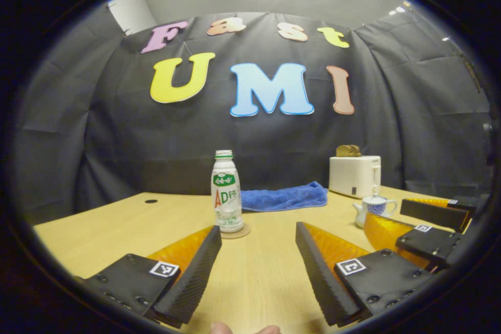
Input: Relative to the bottle at pixel (225, 181), does the white toaster at pixel (354, 171) belong to the background or the foreground of the shot?
Output: the background
Input: Of the two ends of the x-interval covering the white toaster at pixel (354, 171) and the bottle at pixel (225, 181), which, left or right, is set by the white toaster at pixel (354, 171)?
Output: right
